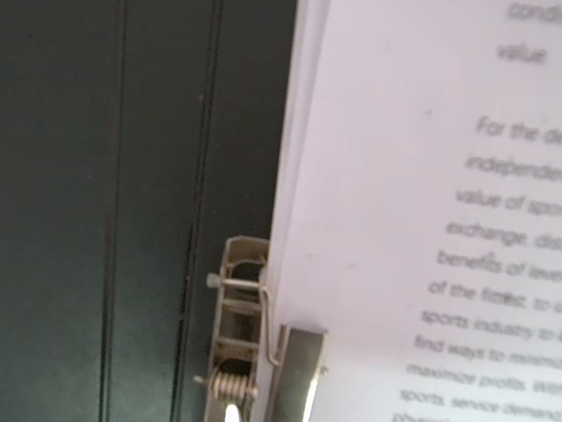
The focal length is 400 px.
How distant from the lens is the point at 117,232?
0.288 ft

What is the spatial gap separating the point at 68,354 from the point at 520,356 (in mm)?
106

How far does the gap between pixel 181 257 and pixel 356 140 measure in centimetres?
4.5

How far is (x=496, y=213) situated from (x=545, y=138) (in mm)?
16

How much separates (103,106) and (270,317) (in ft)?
0.19

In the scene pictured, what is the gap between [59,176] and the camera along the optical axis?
0.08 metres

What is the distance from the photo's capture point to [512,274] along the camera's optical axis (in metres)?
0.09

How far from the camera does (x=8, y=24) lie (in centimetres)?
7.8

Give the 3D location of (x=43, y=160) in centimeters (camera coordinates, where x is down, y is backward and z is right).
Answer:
(-1.1, -8.3, -5.4)

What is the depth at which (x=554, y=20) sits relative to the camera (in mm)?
85

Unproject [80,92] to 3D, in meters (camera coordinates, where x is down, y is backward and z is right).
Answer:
(-0.024, -0.082, -0.044)

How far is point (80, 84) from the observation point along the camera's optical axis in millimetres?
82

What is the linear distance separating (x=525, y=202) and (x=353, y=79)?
0.136ft

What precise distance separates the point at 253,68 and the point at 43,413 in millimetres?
97

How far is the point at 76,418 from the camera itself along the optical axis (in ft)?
0.31

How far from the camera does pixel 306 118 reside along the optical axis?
85mm

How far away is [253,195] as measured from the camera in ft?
0.30

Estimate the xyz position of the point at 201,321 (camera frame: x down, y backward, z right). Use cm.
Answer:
(2.6, -9.4, -2.0)
